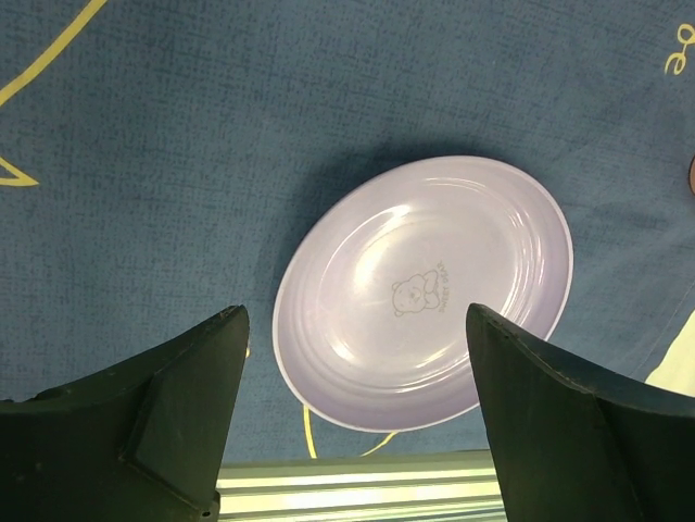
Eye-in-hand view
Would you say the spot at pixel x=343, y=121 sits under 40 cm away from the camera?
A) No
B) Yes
B
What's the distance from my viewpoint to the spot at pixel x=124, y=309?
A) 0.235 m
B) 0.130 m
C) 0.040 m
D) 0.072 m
A
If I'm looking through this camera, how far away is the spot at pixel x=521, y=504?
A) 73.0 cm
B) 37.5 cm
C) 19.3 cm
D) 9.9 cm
D
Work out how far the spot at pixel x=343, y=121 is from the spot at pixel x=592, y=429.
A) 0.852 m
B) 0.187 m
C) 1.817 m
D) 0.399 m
B
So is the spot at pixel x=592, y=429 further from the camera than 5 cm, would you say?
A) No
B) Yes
B
